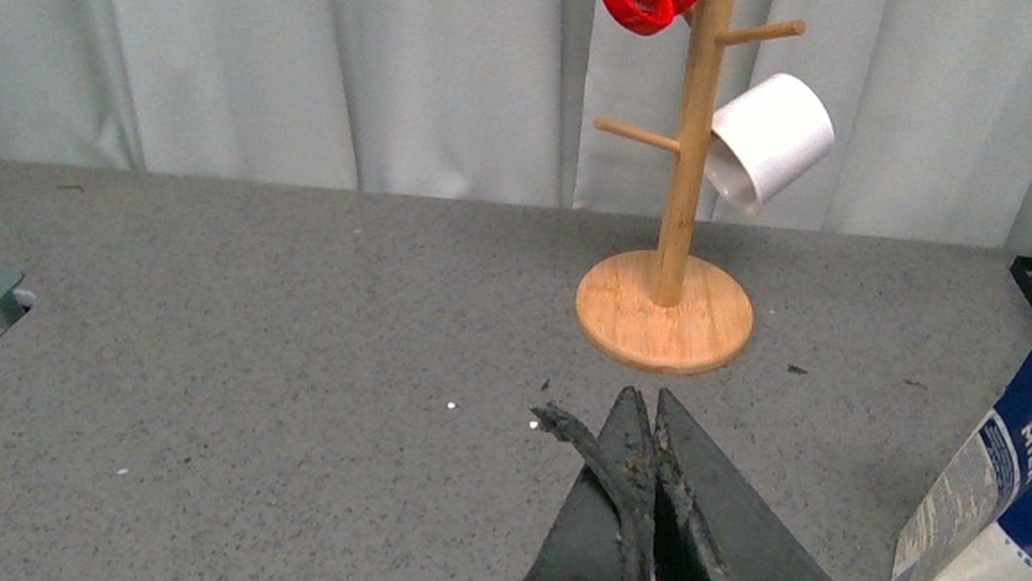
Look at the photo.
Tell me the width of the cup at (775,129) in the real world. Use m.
approximately 0.061m
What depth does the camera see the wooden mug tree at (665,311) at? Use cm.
approximately 51.8cm
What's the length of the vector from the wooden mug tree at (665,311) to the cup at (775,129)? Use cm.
approximately 15.1cm
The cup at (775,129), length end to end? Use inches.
approximately 3.5in
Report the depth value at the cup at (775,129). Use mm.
approximately 440mm
